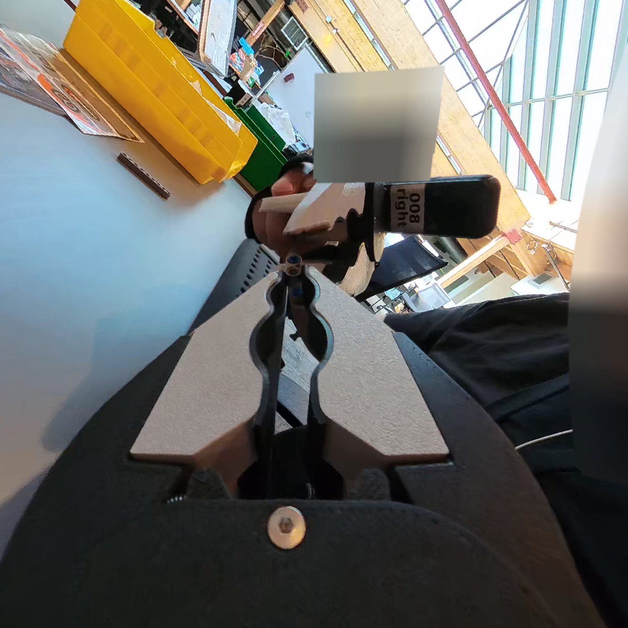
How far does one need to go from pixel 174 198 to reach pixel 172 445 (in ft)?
1.425

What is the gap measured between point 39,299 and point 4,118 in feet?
0.651

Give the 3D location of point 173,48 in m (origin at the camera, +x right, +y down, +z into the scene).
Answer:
(-0.271, -0.514, 0.586)

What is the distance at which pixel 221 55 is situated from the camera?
1233 millimetres

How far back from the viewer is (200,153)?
0.508 metres

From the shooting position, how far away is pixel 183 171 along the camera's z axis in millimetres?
516

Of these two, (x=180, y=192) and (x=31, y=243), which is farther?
(x=180, y=192)

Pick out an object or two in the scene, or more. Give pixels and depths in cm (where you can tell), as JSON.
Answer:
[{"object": "grey table", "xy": [56, 250], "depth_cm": 22.0}, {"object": "green bin", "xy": [265, 149]}, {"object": "yellow bin", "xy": [161, 91], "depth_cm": 46.3}]

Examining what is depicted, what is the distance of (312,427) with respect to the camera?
78 millimetres

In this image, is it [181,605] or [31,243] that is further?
[31,243]

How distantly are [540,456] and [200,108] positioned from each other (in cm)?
57.8

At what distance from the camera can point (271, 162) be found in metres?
0.846

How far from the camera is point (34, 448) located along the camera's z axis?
145mm

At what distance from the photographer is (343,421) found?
0.236ft

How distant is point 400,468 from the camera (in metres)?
0.065

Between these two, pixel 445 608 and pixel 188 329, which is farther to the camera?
pixel 188 329

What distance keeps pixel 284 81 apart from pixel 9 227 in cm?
405.2

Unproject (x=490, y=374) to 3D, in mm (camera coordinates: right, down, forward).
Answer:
(159, 53, 308)
